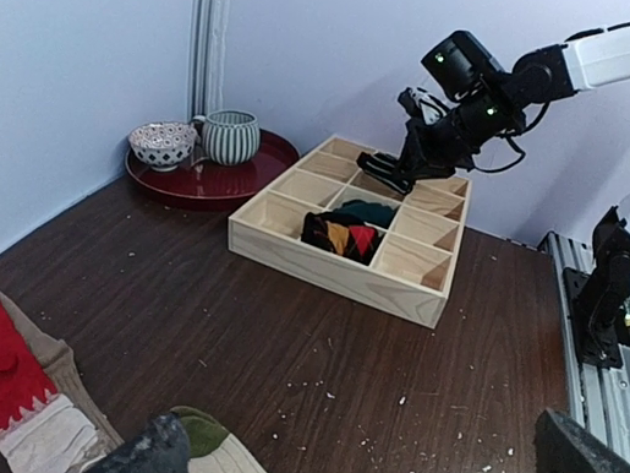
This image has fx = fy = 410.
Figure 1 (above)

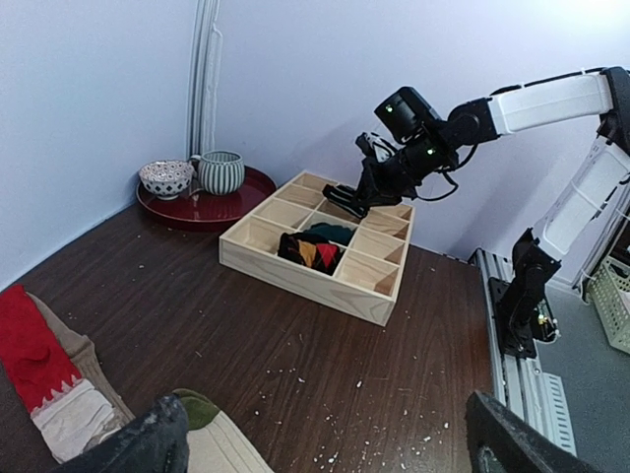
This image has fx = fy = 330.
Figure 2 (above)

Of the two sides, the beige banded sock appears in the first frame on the left.
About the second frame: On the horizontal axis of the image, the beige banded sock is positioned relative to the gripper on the left.
